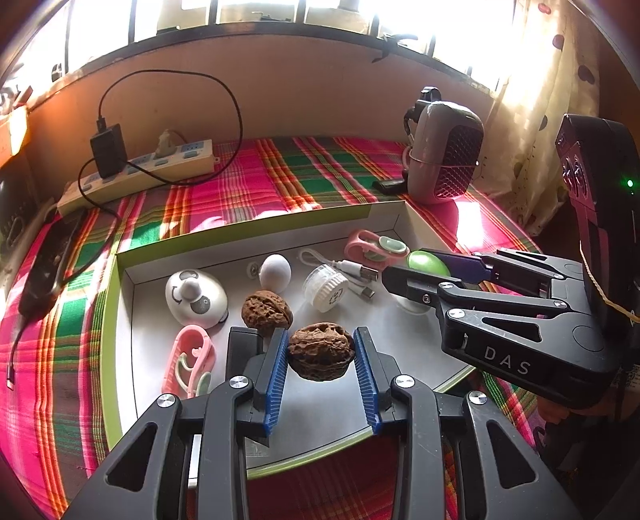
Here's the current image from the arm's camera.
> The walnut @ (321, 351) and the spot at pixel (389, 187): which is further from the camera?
The spot at pixel (389, 187).
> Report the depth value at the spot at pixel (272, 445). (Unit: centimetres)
10.5 cm.
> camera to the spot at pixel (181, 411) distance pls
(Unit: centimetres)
6.4 cm.
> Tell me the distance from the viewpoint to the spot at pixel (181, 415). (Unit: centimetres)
6.2 cm.
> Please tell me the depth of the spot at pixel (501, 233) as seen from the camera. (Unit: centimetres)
28.0 cm.
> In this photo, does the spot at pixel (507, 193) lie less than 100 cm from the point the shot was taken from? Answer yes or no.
Yes.
